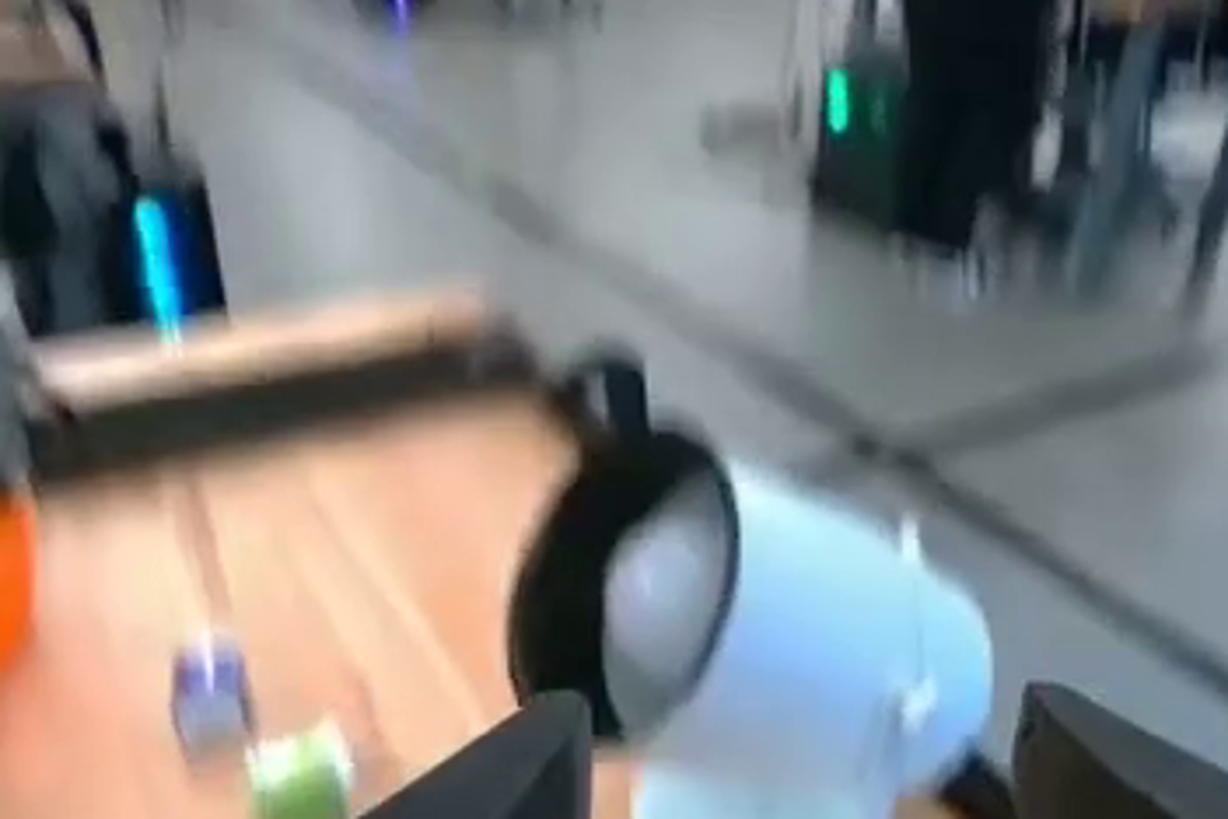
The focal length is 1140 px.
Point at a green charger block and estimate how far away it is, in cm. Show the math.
Location: (299, 764)
Opposite edges: (255, 808), (352, 780)
Size in the image = √((352 − 255)² + (808 − 780)²) = 101 px
True size ≈ 3.6 cm
Depth = focal length × true size ÷ size in the image = 1140 × 3.6 ÷ 101 = 40.6 cm
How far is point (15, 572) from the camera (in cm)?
51.7
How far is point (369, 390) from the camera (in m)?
0.754
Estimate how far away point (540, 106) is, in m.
4.929
